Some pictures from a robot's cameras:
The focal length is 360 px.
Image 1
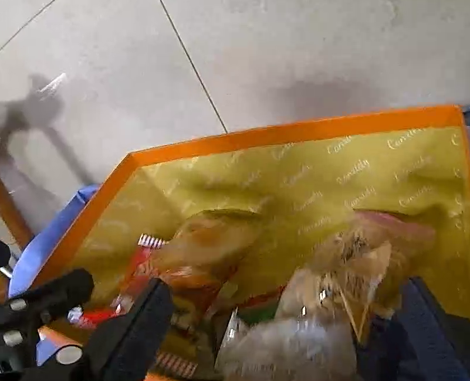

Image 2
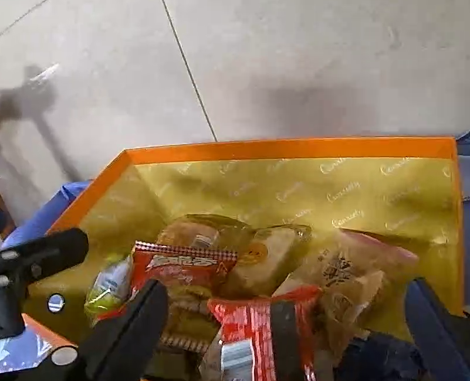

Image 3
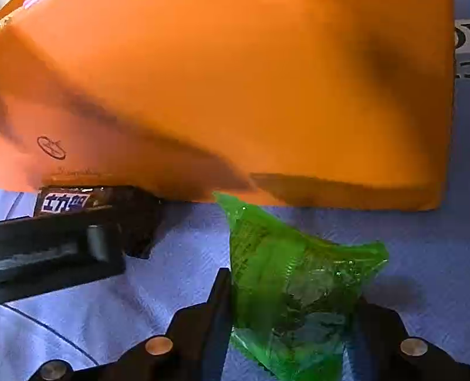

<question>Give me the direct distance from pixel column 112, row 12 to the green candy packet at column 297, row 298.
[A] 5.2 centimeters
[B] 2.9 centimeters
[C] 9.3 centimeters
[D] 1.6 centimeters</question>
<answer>[C]</answer>
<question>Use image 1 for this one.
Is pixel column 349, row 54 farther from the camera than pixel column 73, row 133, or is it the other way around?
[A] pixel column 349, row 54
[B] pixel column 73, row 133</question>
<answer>[B]</answer>
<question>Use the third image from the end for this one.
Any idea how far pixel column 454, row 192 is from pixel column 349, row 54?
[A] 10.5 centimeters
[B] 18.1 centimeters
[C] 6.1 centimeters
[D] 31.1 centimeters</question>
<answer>[B]</answer>
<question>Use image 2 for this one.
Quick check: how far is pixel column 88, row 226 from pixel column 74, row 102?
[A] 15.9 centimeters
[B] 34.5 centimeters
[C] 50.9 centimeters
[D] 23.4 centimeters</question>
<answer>[D]</answer>
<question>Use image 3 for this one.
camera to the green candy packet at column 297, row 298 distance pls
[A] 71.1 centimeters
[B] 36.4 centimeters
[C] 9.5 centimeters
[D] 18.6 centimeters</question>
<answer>[C]</answer>
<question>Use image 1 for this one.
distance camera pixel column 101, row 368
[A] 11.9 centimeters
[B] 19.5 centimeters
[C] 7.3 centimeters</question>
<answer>[C]</answer>
